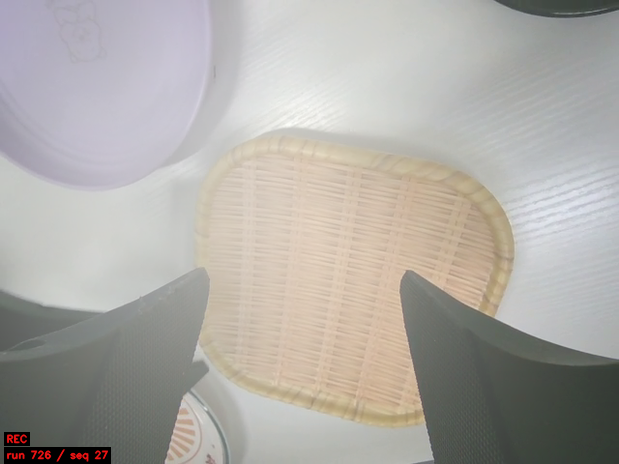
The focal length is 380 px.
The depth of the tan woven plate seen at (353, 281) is 25.9 cm.
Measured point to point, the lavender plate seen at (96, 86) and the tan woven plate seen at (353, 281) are 21.6 cm apart.
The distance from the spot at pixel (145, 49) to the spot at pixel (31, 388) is 23.2 cm.
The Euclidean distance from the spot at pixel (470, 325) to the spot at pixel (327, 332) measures 19.6 cm.
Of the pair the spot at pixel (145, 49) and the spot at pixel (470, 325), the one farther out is the spot at pixel (145, 49).
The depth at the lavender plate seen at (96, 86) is 24.9 cm.
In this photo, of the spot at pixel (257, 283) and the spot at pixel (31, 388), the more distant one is the spot at pixel (257, 283).
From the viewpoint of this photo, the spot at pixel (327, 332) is 27.6 cm away.
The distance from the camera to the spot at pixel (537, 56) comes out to 19.8 cm.
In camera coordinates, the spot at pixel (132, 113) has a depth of 25.1 cm.
